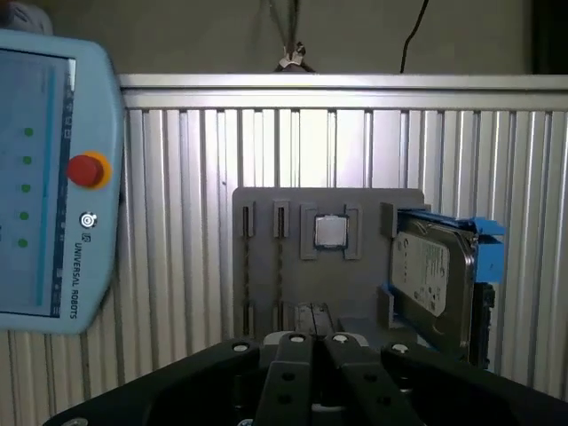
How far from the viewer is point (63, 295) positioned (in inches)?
13.86

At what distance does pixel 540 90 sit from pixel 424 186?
0.161 m

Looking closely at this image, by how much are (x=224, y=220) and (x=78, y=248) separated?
0.485 feet

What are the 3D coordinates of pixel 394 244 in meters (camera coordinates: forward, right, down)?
(0.365, 0.114, 0.029)

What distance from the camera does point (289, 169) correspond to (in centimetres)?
37.8

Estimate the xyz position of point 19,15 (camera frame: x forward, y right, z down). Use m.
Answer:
(1.043, -0.794, -0.604)

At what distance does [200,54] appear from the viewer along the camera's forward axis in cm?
113.3

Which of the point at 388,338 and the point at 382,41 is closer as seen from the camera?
the point at 388,338

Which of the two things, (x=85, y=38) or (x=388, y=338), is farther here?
(x=85, y=38)

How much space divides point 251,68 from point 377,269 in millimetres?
956

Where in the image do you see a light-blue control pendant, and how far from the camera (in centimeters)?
(44,177), 34.5 centimeters

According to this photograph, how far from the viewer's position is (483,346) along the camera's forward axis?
0.239m

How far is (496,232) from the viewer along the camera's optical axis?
0.223 meters

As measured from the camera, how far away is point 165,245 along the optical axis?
0.382 metres

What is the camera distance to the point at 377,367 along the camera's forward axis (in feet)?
0.307

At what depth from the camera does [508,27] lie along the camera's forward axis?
1.159 m

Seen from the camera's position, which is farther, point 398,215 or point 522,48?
point 522,48

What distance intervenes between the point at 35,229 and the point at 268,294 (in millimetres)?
247

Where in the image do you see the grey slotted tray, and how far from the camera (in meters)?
(267, 207), 0.371 meters
